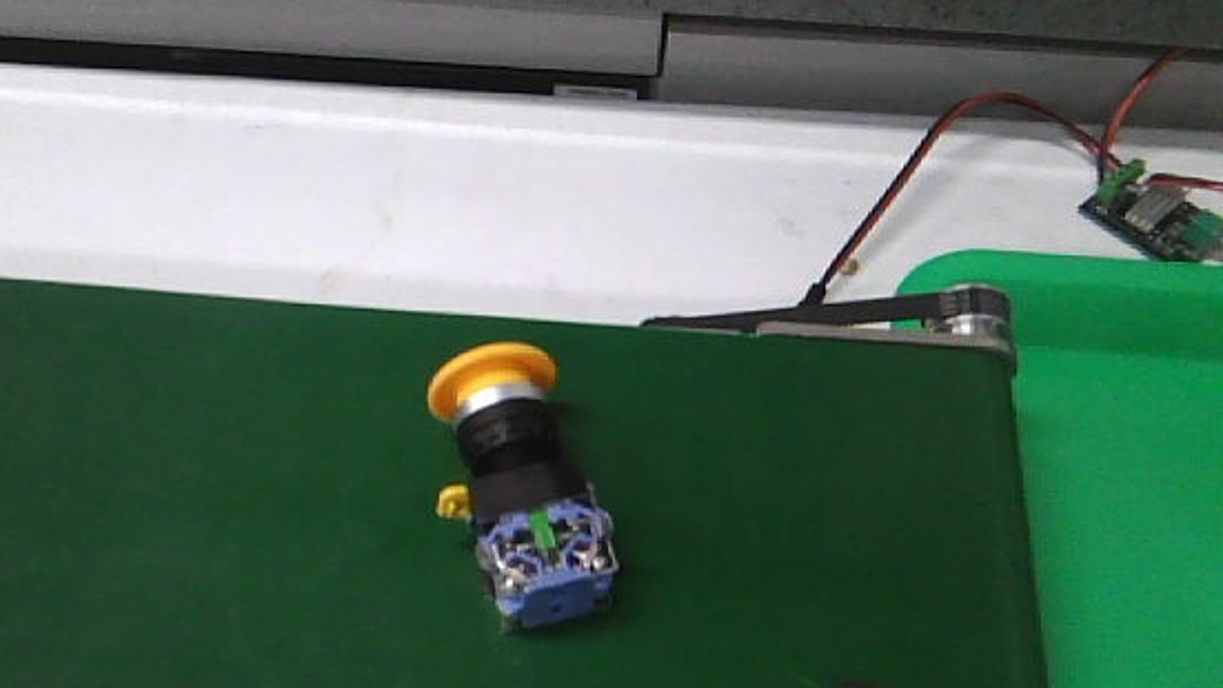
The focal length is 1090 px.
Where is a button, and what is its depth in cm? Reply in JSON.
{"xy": [527, 502], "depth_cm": 28.6}
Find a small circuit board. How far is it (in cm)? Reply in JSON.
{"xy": [1153, 214], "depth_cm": 44.2}
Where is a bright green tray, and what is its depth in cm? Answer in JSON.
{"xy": [1113, 573], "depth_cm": 37.0}
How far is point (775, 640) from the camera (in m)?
0.29
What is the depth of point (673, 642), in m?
0.29
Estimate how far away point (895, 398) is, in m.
0.33
